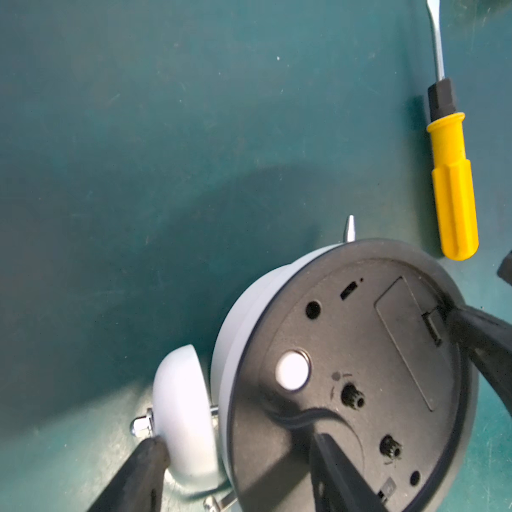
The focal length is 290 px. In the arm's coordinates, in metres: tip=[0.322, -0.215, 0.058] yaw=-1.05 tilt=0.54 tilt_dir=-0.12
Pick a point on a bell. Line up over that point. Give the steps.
Bell: at (181, 412)
Spot straight below the gripper: (239, 437)
Offset right in the image: about -0.018 m
Offset up in the image: about 0.008 m
Image right, in the arm's axes = (cos(yaw), sin(yaw)) = (cos(-1.05), sin(-1.05)) = (0.498, -0.867)
Image up, in the arm's axes = (-sin(yaw), cos(yaw)) = (0.867, 0.498)
Move = offset right * image right + offset up * image up = -0.018 * (0.498, -0.867) + 0.008 * (0.867, 0.498) = (-0.002, 0.020) m
Goal = tip + move = (0.322, -0.215) + (-0.002, 0.020) = (0.320, -0.195) m
Distance to move = sqrt((-0.002)^2 + 0.020^2) = 0.02010 m
Already lined up (within 0.02 m)? 0.02010 >= 0.02, so no
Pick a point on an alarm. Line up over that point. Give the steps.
Alarm: at (345, 376)
Spot straight below the gripper: (239, 437)
Offset right in the image: about 0.041 m
Offset up in the image: about 0.015 m
Image right, in the arm's axes = (cos(yaw), sin(yaw)) = (cos(-1.05), sin(-1.05)) = (0.498, -0.867)
Image up, in the arm's axes = (-sin(yaw), cos(yaw)) = (0.867, 0.498)
Move = offset right * image right + offset up * image up = 0.041 * (0.498, -0.867) + 0.015 * (0.867, 0.498) = (0.033, -0.028) m
Goal = tip + move = (0.322, -0.215) + (0.033, -0.028) = (0.355, -0.243) m
Distance to move = sqrt(0.033^2 + (-0.028)^2) = 0.043 m
Already lined up (within 0.02 m)? 0.043 >= 0.02, so no
